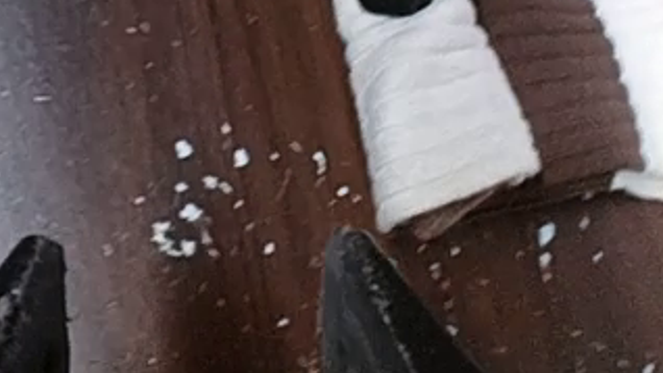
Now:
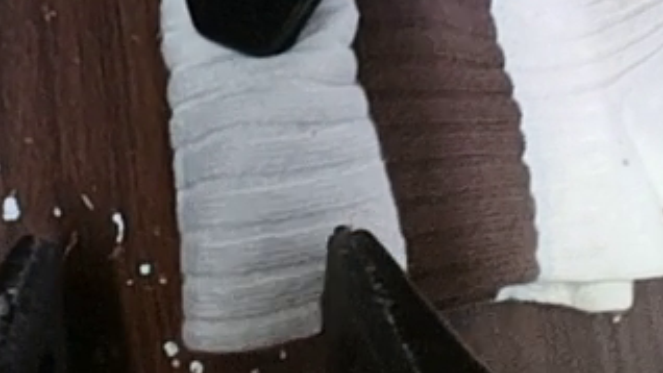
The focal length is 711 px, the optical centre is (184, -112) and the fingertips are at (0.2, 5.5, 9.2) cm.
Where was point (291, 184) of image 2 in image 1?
[441, 96]
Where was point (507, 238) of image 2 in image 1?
[610, 135]
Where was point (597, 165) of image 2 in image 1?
out of view
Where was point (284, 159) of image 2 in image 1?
[434, 78]
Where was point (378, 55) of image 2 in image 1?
[492, 10]
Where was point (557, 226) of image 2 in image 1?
[662, 128]
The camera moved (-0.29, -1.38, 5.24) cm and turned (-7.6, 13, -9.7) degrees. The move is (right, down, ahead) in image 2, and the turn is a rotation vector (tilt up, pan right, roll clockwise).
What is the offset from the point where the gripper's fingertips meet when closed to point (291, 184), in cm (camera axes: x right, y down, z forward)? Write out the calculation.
Same point in image 1: (441, 96)
Lens distortion: large, but it has little effect on this depth
With the camera's turn undone = (441, 96) rotated by (7.6, -13, 9.7) degrees = (238, 13)
Disparity in y = 13 - 184 = -171 px
Pixels from centre = 13 - (-112) = 125 px
Depth = (focal length * move down - pixels from centre * move ahead) / disparity = (711 * (-1.38) - 125 * 5.24) / (-171) = (-981.18 - 655) / (-171) = -1636.18 / (-171) = 9.6 cm
Right of the camera ≈ 1.5 cm
Down from the camera ≈ 4.3 cm
From the fingertips = (right, down, depth) - fingertips = (1.5, 4.3, 9.6) - (0.2, 5.5, 9.2) = (1.3, -1.2, 0.4) cm
Between the fingers? maybe
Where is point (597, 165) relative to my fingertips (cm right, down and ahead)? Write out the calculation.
Same point in image 1: out of view, so can't triangulate
Depth ≈ 13.2 cm
Right of the camera ≈ 9.2 cm
Down from the camera ≈ 6.2 cm
From the fingertips = (right, down, depth) - fingertips = (9.2, 6.2, 13.2) - (0.2, 5.5, 9.2) = (9.0, 0.7, 4.0) cm
Between the fingers? no
